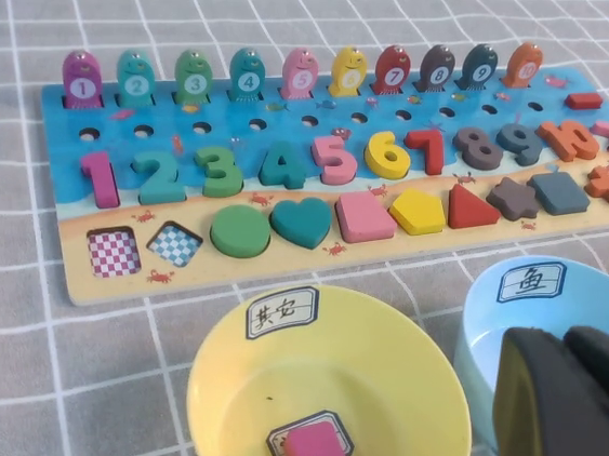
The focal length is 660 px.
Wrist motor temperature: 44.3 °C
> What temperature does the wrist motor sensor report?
The wrist motor sensor reports 44.3 °C.
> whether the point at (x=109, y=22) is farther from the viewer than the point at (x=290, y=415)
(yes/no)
Yes.
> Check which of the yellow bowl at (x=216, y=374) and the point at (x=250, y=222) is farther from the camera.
The point at (x=250, y=222).
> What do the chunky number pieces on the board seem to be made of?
They seem to be made of painted wood.
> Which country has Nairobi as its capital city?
Kenya
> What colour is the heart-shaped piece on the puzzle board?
Teal
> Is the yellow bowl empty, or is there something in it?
It isn't empty, as there is a small pink piece in it.
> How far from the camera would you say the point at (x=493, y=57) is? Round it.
52 cm.
